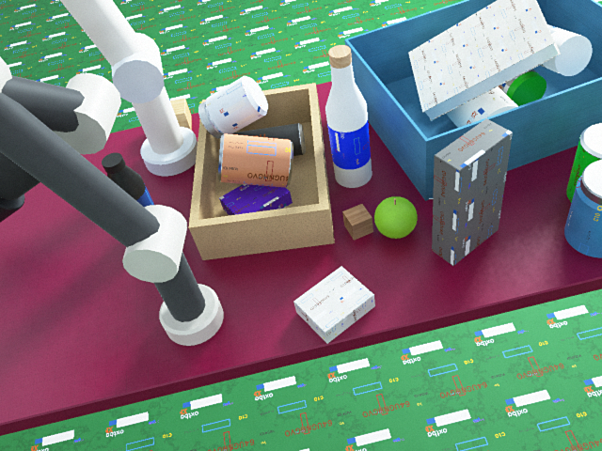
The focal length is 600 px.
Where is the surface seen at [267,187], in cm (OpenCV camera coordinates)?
(-5.2, -6.0, 95.0)

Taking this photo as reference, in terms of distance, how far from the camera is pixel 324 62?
8.983ft

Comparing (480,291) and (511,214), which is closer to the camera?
(480,291)

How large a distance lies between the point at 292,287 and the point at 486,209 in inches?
11.25

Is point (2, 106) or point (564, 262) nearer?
point (2, 106)

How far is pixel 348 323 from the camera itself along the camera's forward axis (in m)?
0.789

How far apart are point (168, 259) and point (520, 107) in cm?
53.1

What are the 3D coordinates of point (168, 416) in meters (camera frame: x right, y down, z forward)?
(-0.371, 0.537, 1.696)

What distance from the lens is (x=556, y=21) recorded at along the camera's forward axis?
3.637 feet

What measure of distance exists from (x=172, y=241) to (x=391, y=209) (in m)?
0.318

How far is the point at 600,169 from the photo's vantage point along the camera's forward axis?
76.3 cm

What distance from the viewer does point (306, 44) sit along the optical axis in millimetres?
2857

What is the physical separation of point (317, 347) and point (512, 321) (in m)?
1.124

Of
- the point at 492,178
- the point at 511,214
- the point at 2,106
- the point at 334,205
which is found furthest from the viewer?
the point at 334,205

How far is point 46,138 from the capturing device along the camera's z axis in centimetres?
59.1

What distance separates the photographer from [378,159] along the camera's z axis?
39.35 inches

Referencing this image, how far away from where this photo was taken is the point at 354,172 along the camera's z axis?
3.081ft

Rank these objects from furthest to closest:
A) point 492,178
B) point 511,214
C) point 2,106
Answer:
1. point 511,214
2. point 492,178
3. point 2,106

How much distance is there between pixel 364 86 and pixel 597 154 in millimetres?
390

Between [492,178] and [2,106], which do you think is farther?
[492,178]

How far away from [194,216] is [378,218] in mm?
264

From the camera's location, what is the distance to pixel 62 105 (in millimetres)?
626

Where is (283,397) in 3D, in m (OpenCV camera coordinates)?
(-0.048, 0.481, 1.683)
